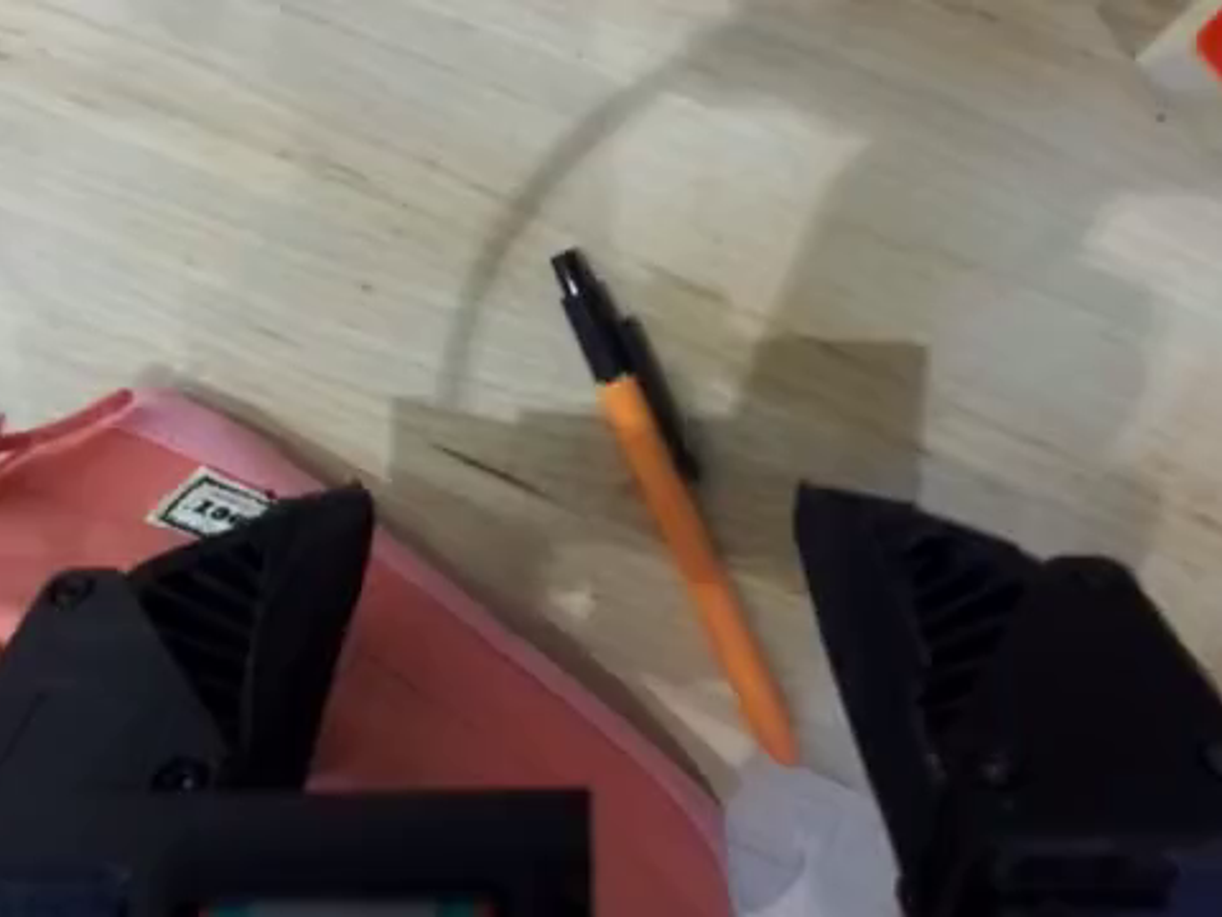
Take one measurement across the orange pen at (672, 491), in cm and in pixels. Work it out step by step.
Real size ~ 14.6 cm
Endpoints: (569, 250), (790, 765)
Apparent size = sqrt((790 - 569)**2 + (765 - 250)**2) = 560 px
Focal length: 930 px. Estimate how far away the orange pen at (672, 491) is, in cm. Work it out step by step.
Depth = focal length * real size / apparent size = 930 * 14.6 / 560 = 24.2 cm
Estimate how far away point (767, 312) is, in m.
0.223
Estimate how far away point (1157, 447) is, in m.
0.212
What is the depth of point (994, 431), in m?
0.219
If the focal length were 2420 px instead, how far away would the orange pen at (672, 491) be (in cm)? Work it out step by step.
Depth = focal length * real size / apparent size = 2420 * 14.6 / 560 = 63.1 cm
